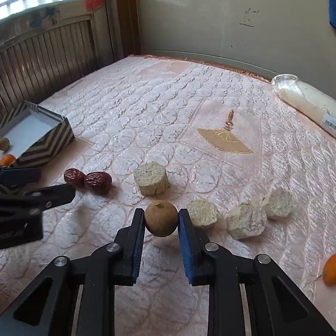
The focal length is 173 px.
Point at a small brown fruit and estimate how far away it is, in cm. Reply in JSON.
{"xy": [160, 218], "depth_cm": 10.6}
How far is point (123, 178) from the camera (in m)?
0.174
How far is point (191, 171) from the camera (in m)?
0.175
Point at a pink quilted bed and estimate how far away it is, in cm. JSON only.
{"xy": [156, 117], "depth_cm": 24.1}
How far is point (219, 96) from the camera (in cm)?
28.4
